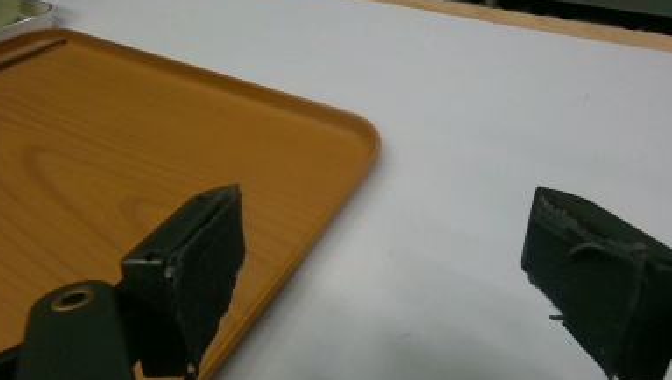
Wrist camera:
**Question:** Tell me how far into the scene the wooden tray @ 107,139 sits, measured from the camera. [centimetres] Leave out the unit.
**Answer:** 25.9

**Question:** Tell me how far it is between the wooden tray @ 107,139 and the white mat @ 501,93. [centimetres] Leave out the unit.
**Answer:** 28.5

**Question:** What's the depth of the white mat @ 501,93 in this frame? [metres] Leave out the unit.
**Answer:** 0.288

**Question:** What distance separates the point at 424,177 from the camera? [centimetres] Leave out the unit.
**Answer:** 22.5

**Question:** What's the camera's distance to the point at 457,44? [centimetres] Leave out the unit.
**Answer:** 35.0

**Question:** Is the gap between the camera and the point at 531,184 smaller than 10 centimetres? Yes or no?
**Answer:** No

